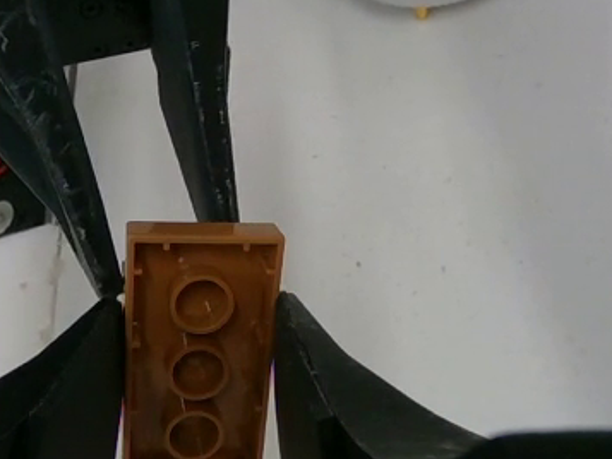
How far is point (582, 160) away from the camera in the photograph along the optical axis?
1.298 ft

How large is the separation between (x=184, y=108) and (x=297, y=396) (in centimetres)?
8.0

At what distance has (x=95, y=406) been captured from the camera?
10.5cm

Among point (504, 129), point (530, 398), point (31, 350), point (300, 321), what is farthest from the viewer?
point (31, 350)

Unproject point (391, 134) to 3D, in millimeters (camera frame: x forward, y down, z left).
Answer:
(440, -61, -53)

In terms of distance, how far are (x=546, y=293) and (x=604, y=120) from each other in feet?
0.360

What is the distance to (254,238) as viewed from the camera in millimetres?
136

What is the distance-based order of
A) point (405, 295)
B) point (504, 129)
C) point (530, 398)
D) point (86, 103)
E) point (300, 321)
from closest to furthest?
point (300, 321) < point (530, 398) < point (405, 295) < point (504, 129) < point (86, 103)

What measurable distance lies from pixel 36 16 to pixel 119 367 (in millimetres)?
73

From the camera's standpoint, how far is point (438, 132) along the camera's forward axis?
0.430 m

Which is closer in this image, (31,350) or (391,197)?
(391,197)

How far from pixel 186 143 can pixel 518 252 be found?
0.875ft

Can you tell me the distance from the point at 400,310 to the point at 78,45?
0.253 m

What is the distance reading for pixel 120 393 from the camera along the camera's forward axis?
0.429 ft

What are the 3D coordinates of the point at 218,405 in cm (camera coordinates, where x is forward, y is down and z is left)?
(14.8, 3.9, 1.9)

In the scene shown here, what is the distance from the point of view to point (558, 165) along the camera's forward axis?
0.398 metres

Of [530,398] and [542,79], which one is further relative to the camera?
[542,79]

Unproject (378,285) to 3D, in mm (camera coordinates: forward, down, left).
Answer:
(398, 32, -40)

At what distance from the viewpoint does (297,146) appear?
1.505 feet

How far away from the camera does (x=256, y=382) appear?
5.85 inches

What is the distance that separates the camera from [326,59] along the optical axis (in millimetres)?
485

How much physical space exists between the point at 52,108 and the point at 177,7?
3.4 centimetres

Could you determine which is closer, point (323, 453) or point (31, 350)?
point (323, 453)
